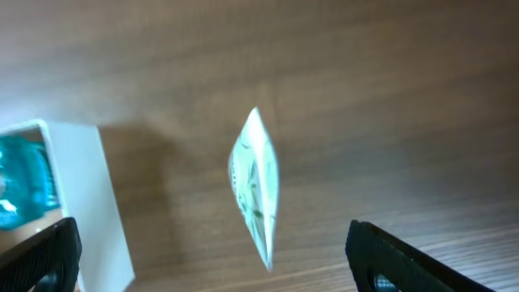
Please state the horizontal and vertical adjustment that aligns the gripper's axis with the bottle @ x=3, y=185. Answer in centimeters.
left 16.4, then down 6.6
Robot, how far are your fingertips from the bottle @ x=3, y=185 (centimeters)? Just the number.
21.0
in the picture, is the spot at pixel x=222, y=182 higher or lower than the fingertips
higher
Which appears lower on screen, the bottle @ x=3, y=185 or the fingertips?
the fingertips
